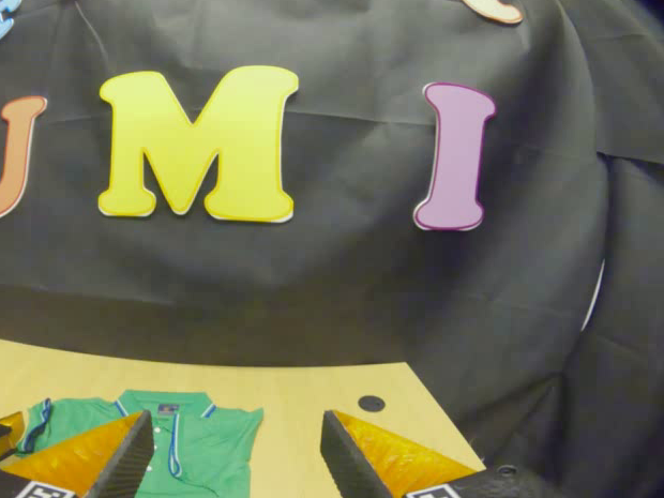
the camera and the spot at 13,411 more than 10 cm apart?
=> Yep.
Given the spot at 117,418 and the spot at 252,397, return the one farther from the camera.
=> The spot at 252,397.
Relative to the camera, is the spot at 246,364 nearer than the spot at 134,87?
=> Nope.
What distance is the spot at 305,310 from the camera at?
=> 62.8 cm.
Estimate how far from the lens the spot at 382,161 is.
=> 57.3 cm.
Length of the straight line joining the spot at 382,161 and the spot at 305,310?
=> 33.5 cm.
